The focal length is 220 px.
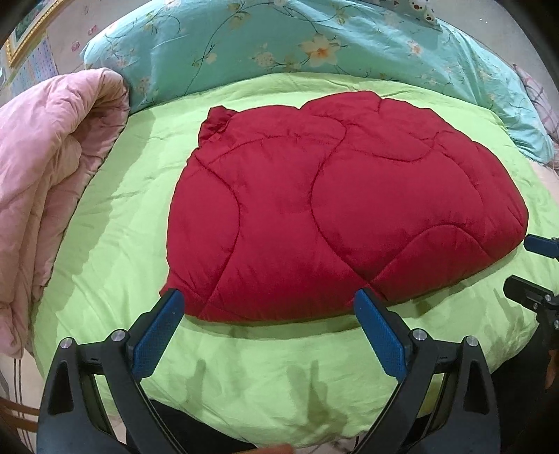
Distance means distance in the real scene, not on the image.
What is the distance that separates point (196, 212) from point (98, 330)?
0.692 feet

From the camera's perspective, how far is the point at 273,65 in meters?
0.45

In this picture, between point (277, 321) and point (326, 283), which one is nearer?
point (326, 283)

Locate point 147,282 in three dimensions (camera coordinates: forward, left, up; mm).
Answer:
(233, 150, -67)

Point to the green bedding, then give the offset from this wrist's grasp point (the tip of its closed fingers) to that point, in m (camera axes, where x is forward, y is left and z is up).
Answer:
[262,367], offset (0.043, 0.006, -0.096)

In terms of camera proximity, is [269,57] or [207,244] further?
[269,57]

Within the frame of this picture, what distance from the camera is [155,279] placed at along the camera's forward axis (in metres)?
0.23

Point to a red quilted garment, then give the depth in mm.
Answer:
[332,217], 164 mm

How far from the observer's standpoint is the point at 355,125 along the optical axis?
22.7cm

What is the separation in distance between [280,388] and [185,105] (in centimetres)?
61.6

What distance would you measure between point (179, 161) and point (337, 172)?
0.31 meters

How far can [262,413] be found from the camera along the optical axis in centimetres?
14.6

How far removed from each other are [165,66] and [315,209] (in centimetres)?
57.8

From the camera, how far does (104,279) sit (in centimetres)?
24.2

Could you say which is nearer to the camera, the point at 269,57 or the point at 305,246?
the point at 305,246

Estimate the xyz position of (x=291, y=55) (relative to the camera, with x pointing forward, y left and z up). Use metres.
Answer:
(0.427, -0.058, 0.450)

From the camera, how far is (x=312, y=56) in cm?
42.8

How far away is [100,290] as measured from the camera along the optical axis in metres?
0.23

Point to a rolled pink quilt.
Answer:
(45,175)

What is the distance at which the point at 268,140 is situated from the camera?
22.9 cm
